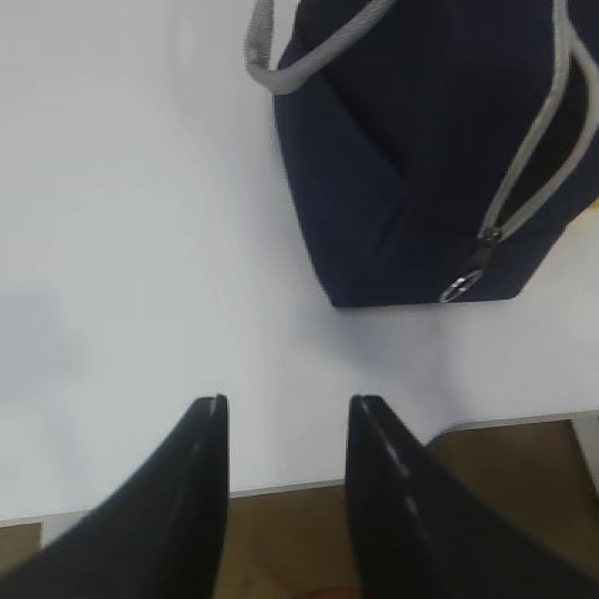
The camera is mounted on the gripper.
Q1. In gripper terms, how much left/right and up/down until the tool tip points at the lunch bag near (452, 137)?
1: left 0.081 meters, down 0.029 meters
2: right 0.081 meters, down 0.029 meters
3: left 0.081 meters, up 0.029 meters
4: right 0.081 meters, up 0.029 meters
A1. 4: right 0.081 meters, up 0.029 meters

Q2. How much more must the gripper move forward for its fingers to be level with the lunch bag?
1: 0.203 meters
2: 0.464 meters
3: 0.307 meters
4: 0.134 meters
A2. 1: 0.203 meters

